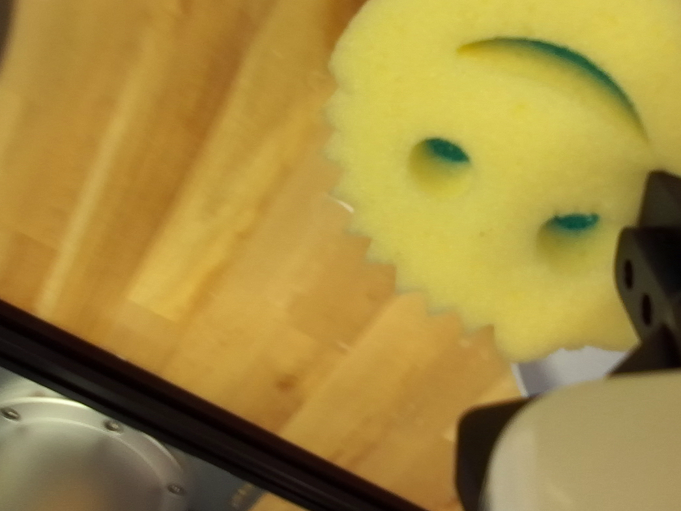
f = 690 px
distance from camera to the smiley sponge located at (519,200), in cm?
Approximately 15.1 cm
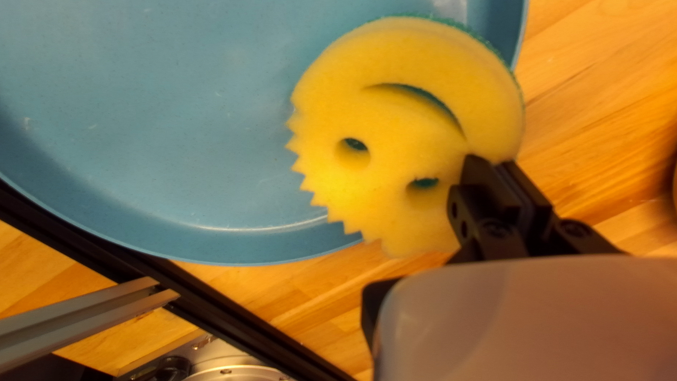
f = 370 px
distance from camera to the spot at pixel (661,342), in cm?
Approximately 6.2 cm
